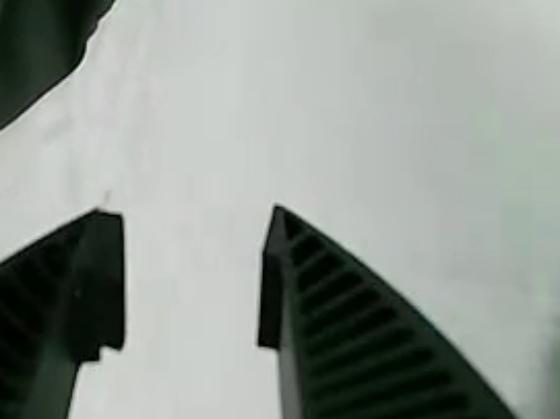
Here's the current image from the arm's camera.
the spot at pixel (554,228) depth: 289 mm
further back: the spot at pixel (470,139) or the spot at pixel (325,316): the spot at pixel (470,139)
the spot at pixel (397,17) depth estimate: 280 mm
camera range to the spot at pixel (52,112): 274 mm
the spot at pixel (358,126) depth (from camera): 282 mm
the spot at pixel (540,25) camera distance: 284 mm
